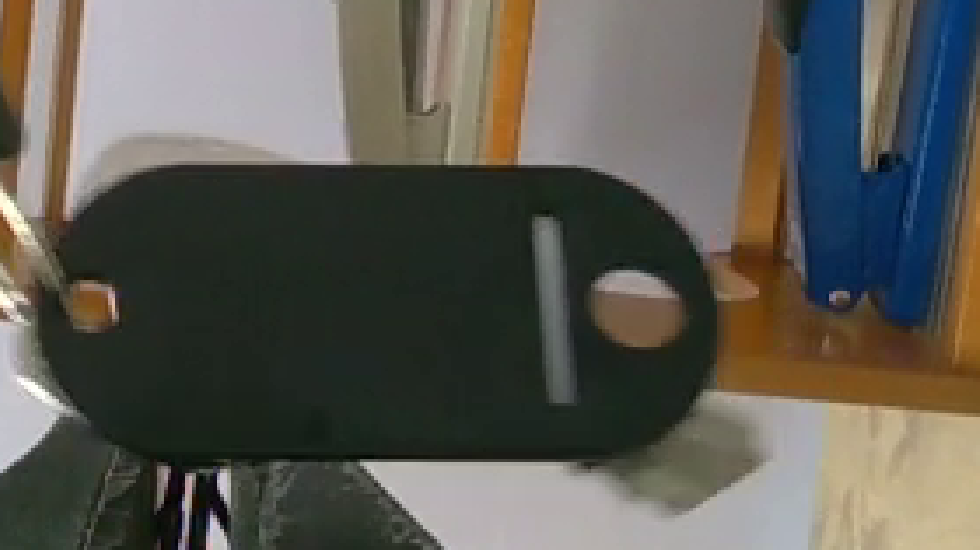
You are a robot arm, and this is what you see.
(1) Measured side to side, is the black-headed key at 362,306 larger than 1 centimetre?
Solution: yes
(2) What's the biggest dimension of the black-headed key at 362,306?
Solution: 4.7 centimetres
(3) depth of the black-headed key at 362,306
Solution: 9.4 centimetres
